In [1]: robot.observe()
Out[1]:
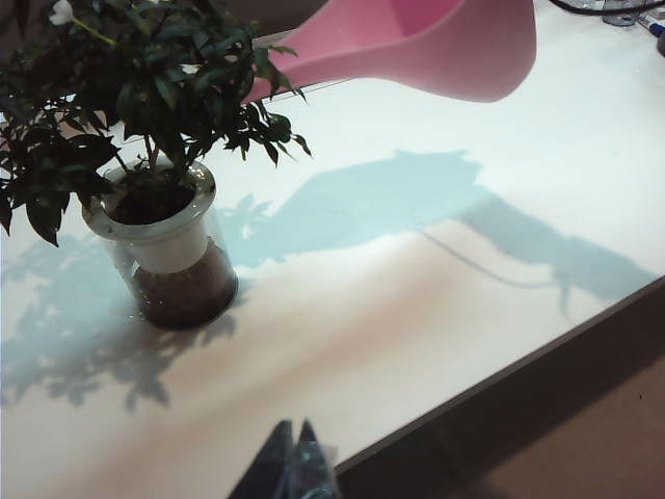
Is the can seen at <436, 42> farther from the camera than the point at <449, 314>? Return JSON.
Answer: {"estimate": false}
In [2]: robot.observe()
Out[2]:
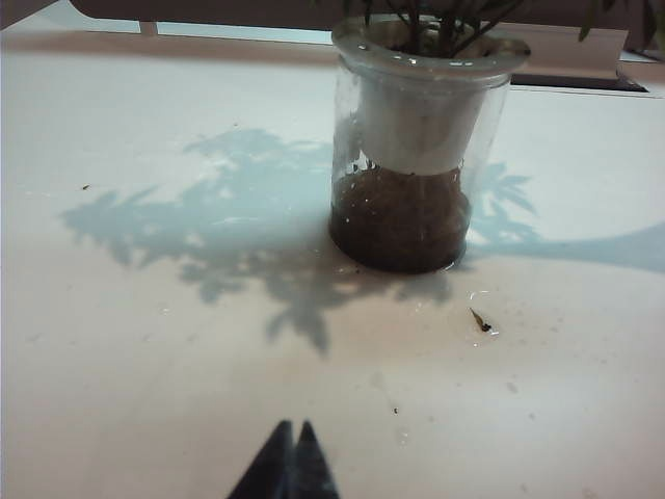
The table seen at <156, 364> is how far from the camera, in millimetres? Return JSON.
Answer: {"estimate_mm": 249}
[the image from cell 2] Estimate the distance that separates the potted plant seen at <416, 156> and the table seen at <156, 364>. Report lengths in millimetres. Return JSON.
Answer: {"estimate_mm": 183}
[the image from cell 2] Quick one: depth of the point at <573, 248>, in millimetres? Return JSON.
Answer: {"estimate_mm": 352}
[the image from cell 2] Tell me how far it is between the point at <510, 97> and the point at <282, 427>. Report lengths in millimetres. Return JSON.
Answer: {"estimate_mm": 514}
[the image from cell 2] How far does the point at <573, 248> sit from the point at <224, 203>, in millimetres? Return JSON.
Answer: {"estimate_mm": 266}
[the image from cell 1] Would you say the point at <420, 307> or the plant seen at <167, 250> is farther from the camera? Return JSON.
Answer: {"estimate": "point at <420, 307>"}
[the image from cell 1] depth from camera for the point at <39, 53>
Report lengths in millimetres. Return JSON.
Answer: {"estimate_mm": 329}
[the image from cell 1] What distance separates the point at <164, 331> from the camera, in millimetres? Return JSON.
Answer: {"estimate_mm": 476}
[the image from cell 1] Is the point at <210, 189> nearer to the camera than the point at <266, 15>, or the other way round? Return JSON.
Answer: {"estimate": "point at <210, 189>"}
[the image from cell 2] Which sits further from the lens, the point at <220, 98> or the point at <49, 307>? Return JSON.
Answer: {"estimate": "point at <220, 98>"}
